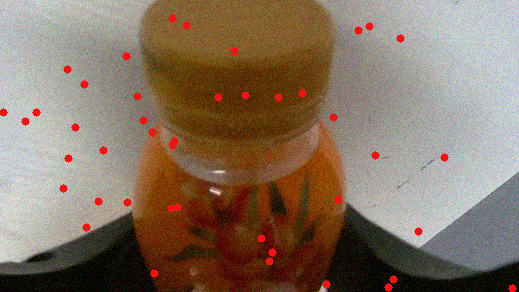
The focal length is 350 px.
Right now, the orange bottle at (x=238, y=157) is 70 millimetres from the gripper tips.
